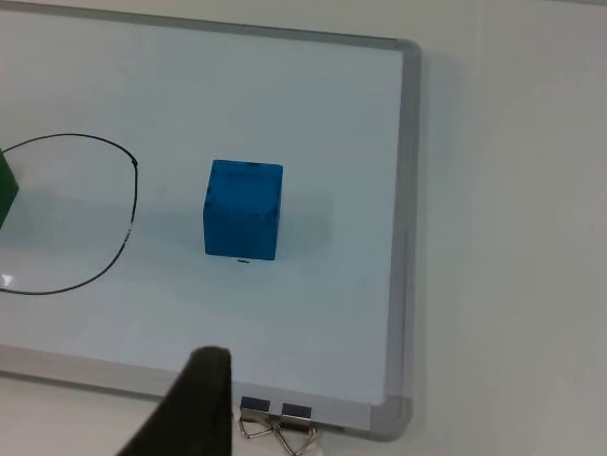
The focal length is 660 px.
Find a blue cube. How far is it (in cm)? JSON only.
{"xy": [242, 211], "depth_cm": 43.0}
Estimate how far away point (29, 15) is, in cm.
66.7
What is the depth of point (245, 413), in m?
0.39
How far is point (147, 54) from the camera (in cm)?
62.4
